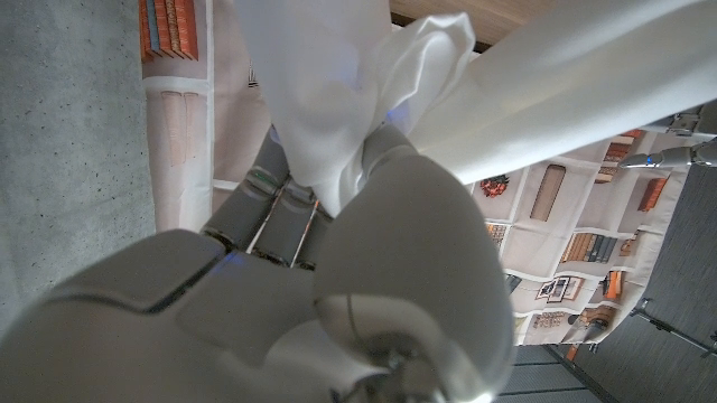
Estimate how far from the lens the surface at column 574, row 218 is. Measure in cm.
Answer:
I'd estimate 76.4 centimeters.
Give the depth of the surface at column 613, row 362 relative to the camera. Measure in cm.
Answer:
It's roughly 166.2 centimeters from the lens.
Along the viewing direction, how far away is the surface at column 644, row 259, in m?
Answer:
About 0.913 meters from the camera.
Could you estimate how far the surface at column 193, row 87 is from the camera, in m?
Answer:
Maybe 0.499 meters.
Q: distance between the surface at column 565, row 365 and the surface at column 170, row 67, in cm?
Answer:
I'd say 279.4 centimeters.
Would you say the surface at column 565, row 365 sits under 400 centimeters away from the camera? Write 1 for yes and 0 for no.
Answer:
1
